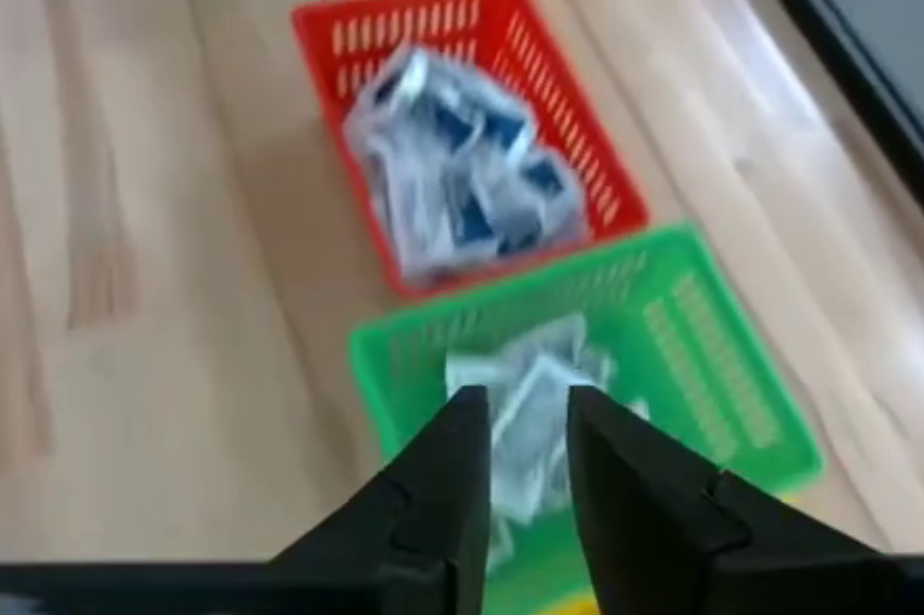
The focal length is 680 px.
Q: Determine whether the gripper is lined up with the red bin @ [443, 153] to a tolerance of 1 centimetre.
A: no
